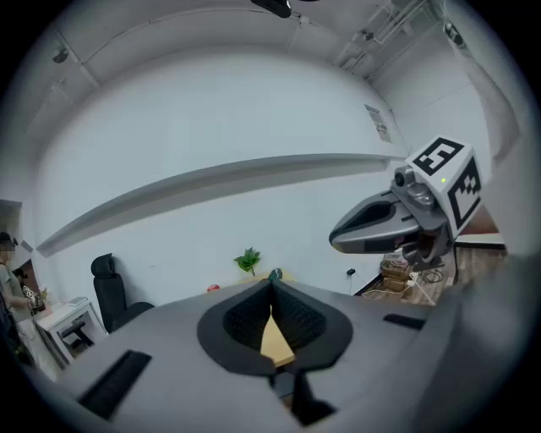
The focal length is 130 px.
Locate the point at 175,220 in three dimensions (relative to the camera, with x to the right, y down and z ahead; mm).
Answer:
(-643, 29, 745)

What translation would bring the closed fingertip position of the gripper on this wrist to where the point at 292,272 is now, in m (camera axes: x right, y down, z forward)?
(0.166, 0.393, 0.834)

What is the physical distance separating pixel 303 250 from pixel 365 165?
1.221 m

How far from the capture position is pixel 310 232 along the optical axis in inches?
38.98

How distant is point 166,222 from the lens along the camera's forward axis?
2.391 ft

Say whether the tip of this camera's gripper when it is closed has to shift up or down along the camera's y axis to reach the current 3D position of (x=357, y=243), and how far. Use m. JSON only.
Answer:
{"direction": "up", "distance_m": 0.023}

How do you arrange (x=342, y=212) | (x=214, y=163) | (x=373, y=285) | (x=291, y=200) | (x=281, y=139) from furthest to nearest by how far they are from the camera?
(x=373, y=285)
(x=342, y=212)
(x=291, y=200)
(x=281, y=139)
(x=214, y=163)

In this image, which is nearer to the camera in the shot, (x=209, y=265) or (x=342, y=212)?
(x=209, y=265)

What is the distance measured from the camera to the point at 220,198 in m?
0.826

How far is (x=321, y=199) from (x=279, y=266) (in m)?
0.649

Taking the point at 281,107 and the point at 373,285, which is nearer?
the point at 281,107

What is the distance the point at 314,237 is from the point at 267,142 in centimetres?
79.2

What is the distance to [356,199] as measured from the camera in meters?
1.142

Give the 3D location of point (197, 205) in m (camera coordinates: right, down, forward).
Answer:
(-0.492, -0.068, 0.787)

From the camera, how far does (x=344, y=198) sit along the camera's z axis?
109.8 centimetres

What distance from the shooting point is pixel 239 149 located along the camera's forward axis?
71.4 centimetres

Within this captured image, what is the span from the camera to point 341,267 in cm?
107.0

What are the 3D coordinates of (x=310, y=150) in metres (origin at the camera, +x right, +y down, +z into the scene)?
(0.291, -0.480, 0.846)

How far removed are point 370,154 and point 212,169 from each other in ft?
4.893

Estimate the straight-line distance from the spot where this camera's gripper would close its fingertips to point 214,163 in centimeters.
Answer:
74.5

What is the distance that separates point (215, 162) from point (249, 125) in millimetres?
350

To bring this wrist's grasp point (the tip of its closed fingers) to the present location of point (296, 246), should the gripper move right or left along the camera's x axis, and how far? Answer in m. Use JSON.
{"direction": "right", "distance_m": 0.189}

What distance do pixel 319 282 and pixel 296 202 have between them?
0.721 metres

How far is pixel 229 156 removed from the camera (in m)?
0.697

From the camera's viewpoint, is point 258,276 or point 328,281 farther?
point 328,281

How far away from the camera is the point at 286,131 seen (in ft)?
2.631

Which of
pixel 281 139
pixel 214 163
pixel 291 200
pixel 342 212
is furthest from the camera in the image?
pixel 342 212
